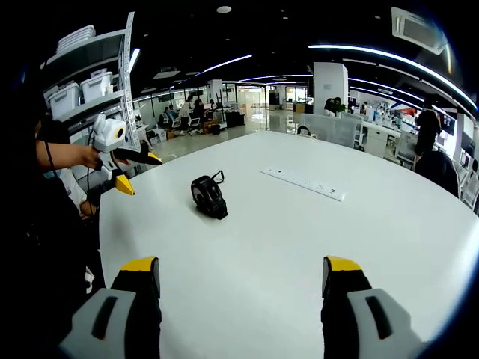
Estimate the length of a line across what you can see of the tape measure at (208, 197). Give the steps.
Real size ~ 9.6 cm
Edge pixels: (206, 175), (210, 216)
Apparent size = sqrt((210 - 206)**2 + (216 - 175)**2) = 41 px
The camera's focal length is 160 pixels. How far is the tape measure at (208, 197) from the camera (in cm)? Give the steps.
Distance from the camera = focal length * real size / apparent size = 160 * 9.6 / 41 = 37.5 cm
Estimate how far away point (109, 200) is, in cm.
45.9
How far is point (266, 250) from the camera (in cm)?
27.8
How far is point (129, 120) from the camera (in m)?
0.84
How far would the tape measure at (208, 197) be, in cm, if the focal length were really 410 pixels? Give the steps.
Distance from the camera = focal length * real size / apparent size = 410 * 9.6 / 41 = 96.0 cm
